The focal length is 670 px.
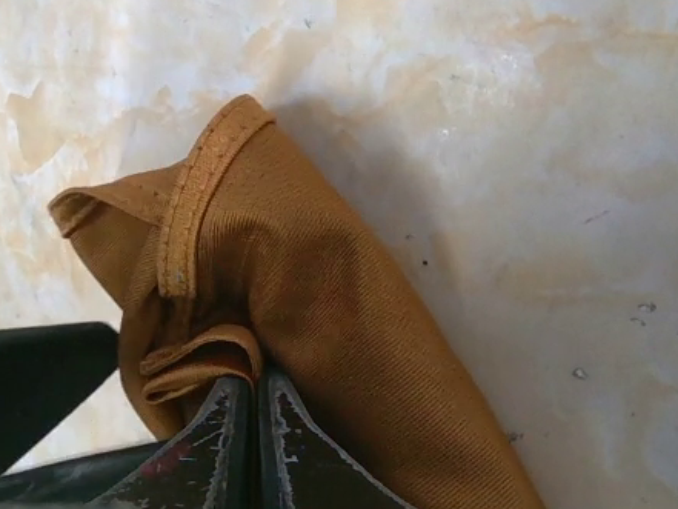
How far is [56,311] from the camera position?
240 millimetres

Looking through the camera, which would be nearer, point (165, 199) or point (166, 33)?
point (165, 199)

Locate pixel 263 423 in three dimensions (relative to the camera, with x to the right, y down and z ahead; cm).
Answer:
(-1.2, 2.8, 10.7)

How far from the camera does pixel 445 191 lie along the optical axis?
0.13 m

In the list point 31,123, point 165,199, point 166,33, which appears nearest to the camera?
point 165,199

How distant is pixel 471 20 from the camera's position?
11.9 centimetres

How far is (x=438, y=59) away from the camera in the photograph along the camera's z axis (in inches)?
4.89

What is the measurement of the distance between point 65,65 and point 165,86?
2.13 inches

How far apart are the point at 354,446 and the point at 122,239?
0.217 ft

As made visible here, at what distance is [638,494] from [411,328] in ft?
0.15

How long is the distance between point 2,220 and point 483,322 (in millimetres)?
212

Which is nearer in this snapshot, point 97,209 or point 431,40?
point 431,40

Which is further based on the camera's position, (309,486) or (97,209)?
(97,209)

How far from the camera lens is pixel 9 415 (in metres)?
0.14

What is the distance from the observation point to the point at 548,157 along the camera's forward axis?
114 millimetres

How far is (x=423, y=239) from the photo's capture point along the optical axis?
132 mm

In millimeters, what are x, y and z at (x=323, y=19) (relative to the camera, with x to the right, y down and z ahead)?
(-4, -48, 140)

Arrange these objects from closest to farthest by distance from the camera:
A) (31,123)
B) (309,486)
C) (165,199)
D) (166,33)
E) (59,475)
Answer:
(309,486)
(59,475)
(165,199)
(166,33)
(31,123)

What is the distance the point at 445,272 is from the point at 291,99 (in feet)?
0.17

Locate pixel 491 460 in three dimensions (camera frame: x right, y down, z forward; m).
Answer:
(0.026, 0.036, 0.117)

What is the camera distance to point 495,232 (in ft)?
0.40

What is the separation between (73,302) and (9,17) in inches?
4.05

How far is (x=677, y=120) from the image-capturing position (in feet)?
0.33
